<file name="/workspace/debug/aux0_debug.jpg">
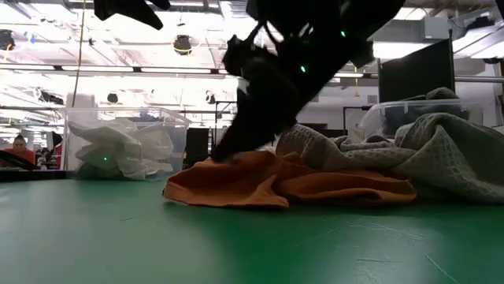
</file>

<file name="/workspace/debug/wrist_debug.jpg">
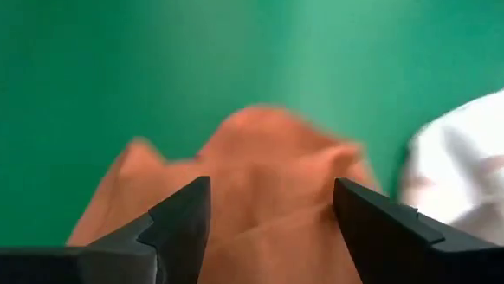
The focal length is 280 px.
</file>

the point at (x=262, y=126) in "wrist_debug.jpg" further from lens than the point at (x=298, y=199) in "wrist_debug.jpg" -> Yes.
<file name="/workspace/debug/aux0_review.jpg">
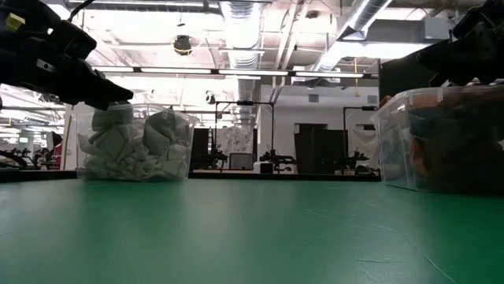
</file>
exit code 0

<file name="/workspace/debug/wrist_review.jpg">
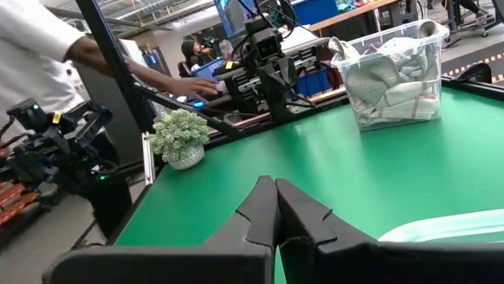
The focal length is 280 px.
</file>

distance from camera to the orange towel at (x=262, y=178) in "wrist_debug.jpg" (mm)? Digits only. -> 114
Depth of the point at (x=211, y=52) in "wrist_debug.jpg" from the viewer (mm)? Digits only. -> 196
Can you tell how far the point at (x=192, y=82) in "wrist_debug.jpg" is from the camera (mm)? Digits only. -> 184
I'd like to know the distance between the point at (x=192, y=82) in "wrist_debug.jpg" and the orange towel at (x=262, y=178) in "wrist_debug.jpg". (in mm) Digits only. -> 98
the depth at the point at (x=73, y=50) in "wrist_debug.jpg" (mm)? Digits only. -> 198
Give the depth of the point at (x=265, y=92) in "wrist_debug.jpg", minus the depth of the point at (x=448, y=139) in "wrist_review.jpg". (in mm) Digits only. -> -269
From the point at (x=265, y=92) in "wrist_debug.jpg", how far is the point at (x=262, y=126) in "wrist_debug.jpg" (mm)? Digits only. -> 40
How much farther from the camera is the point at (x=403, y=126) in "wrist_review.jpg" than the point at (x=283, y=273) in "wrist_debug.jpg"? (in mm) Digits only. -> 439
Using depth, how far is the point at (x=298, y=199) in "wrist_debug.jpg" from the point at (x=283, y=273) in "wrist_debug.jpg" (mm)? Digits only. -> 27
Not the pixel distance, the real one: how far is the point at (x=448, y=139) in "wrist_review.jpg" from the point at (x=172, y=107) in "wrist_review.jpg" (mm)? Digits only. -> 620
